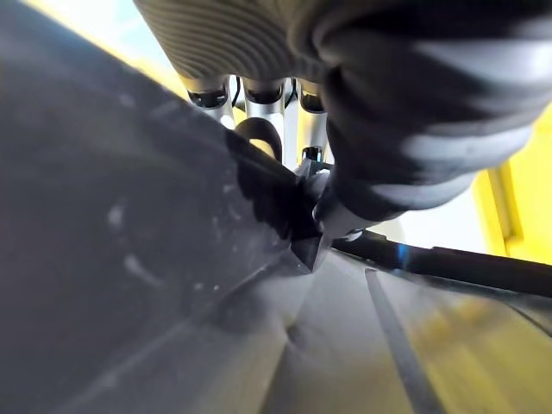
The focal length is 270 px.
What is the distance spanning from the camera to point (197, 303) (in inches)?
3.55

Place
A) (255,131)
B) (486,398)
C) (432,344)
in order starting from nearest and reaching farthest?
(486,398) < (432,344) < (255,131)

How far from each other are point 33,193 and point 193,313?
5.6 cm

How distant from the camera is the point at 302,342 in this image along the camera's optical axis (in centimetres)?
9.1

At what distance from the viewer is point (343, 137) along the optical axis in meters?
0.073

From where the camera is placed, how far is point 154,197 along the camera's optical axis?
0.238 feet

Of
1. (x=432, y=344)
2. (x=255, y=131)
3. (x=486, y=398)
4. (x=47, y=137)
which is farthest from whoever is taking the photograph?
(x=255, y=131)

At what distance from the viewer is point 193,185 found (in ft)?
0.277

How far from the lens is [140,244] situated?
7.0cm

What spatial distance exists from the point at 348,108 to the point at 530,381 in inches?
4.15

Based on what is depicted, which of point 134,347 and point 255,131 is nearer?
point 134,347

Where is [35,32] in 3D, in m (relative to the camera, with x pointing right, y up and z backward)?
(-0.044, 0.034, -0.047)

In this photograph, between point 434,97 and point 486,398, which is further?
point 486,398

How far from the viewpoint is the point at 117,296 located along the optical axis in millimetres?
65

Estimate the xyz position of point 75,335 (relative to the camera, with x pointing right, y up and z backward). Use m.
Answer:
(-0.044, -0.024, -0.057)

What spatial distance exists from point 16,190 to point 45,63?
2.4cm

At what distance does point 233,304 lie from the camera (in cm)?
10.1

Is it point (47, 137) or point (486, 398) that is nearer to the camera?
point (47, 137)

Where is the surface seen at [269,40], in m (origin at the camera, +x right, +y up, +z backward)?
(-0.003, 0.047, -0.070)

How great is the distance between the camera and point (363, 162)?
0.240 ft

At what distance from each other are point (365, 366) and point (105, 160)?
94 millimetres

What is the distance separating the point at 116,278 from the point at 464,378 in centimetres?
10.3

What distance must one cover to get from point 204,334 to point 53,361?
3.8cm
